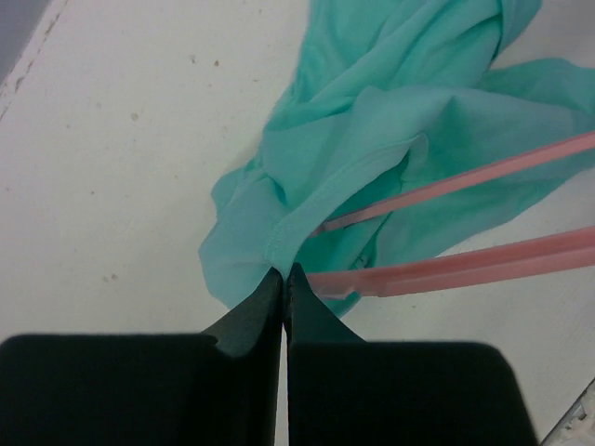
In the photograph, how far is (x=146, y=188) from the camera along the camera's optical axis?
0.40 m

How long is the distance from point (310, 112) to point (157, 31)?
0.646ft

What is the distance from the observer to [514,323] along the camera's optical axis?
356 millimetres

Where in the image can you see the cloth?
(400, 111)

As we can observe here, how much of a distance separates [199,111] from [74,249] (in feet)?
0.71

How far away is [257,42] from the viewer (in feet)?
1.26

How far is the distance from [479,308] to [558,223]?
0.11m

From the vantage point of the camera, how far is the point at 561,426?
13.76 inches

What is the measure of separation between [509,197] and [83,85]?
47.2 cm

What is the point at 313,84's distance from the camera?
0.37 m

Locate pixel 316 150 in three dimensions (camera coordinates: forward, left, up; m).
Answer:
(0.353, -0.013, 0.073)

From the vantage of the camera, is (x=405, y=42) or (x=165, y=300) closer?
(x=405, y=42)

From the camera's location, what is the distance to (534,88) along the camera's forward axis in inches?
13.49

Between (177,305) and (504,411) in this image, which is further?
(177,305)

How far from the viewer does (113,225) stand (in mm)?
408

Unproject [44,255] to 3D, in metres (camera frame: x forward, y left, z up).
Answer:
(0.420, 0.304, -0.034)

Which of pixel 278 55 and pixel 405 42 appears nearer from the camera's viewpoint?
pixel 405 42

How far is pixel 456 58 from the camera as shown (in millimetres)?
344
